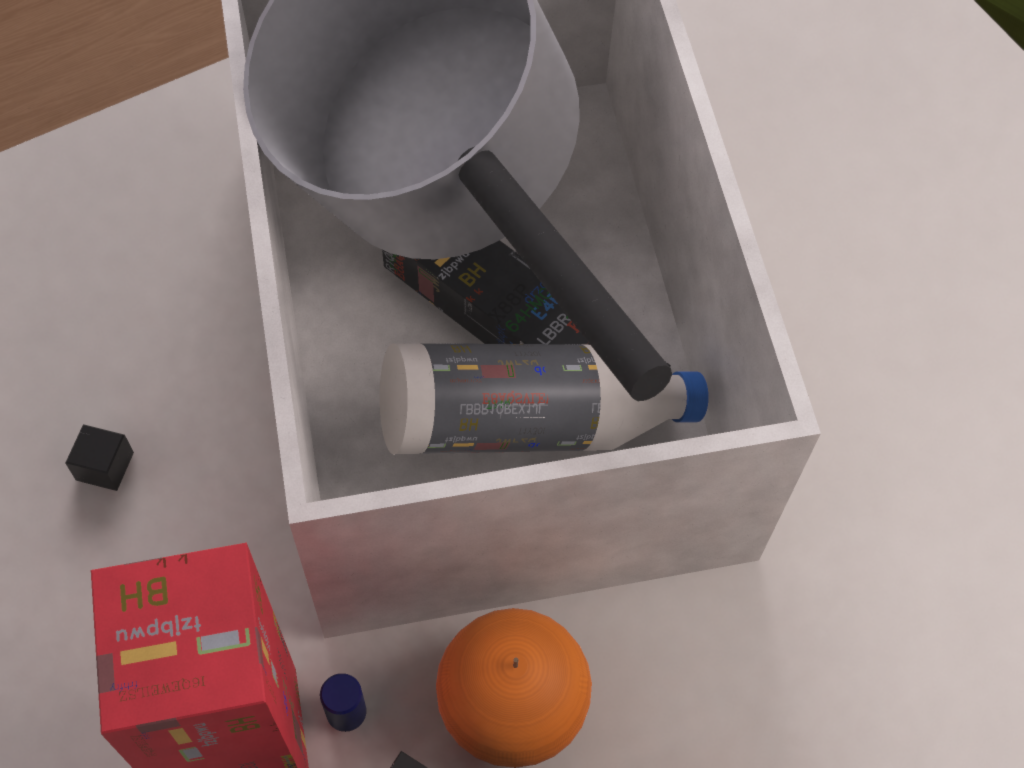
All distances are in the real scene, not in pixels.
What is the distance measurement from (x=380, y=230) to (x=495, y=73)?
13.1cm

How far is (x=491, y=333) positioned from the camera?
873 millimetres

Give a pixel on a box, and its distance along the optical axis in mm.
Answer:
(194, 664), 595 mm

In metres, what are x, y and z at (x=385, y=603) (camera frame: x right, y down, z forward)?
(-0.070, 0.121, 0.770)

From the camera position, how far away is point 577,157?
966mm

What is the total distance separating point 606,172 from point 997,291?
0.273 meters

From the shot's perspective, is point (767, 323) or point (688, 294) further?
point (688, 294)

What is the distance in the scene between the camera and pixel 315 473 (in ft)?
2.713

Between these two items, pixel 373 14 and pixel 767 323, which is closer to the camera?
pixel 767 323

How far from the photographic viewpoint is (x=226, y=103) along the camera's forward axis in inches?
38.79

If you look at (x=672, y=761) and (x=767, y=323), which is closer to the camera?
(x=767, y=323)

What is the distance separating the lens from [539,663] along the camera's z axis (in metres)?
0.719

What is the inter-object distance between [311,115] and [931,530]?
0.451 meters

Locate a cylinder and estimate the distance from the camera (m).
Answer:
[343, 702], 0.745 m

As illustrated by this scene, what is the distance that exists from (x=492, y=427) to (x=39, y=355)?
1.056ft

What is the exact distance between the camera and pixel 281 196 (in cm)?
94.4

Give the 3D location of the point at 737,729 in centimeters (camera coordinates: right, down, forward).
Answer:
(12.6, 19.4, 78.1)

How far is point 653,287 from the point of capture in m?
0.916

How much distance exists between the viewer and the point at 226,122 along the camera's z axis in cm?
97.7
